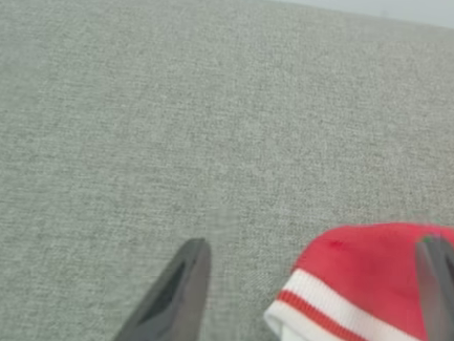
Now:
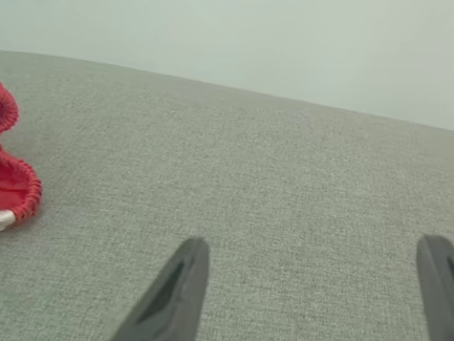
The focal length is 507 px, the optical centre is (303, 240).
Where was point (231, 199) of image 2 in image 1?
[65, 270]
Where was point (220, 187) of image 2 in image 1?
[49, 237]
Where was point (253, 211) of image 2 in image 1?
[106, 296]
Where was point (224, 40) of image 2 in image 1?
out of view
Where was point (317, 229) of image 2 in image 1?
[232, 328]
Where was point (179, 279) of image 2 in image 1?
on the gripper
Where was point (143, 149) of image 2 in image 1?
out of view
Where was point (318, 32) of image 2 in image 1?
out of view
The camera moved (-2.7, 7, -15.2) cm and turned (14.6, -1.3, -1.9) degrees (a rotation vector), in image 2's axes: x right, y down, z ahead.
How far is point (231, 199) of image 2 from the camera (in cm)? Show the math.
Same point in image 1: (65, 270)
Lens distortion: small
With the camera's turn undone = (65, 270) rotated by (-14.6, 1.3, 1.9) degrees = (65, 395)
Parallax in y = 395 - 199 = 196 px
Pixels from centre = 395 - 240 = 155 px
Depth = (focal length * move down - pixels from centre * move ahead) / parallax = (507 * 7 - 155 * (-15.2)) / 196 = (3549 - (-2356)) / 196 = 5905 / 196 = 30.1 cm
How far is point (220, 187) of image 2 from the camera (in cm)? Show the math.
Same point in image 1: (49, 237)
Lens distortion: small
With the camera's turn undone = (49, 237) rotated by (-14.6, 1.3, 1.9) degrees = (54, 360)
Parallax in y = 360 - 187 = 173 px
Pixels from centre = 360 - 240 = 120 px
Depth = (focal length * move down - pixels from centre * move ahead) / parallax = (507 * 7 - 120 * (-15.2)) / 173 = (3549 - (-1824)) / 173 = 5373 / 173 = 31.1 cm
